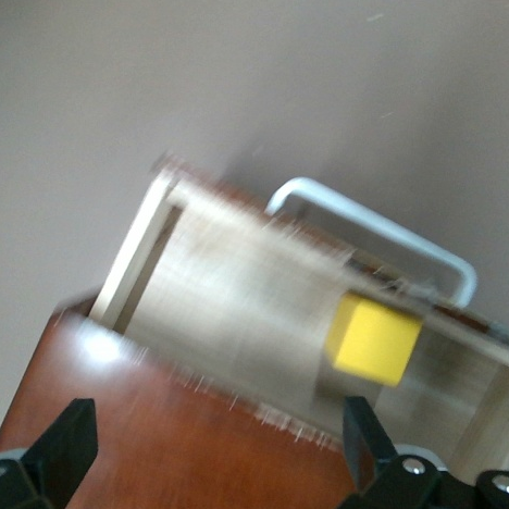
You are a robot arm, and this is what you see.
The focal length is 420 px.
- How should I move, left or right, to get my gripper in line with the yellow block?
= right
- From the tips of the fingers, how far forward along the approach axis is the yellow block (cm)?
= 13.8
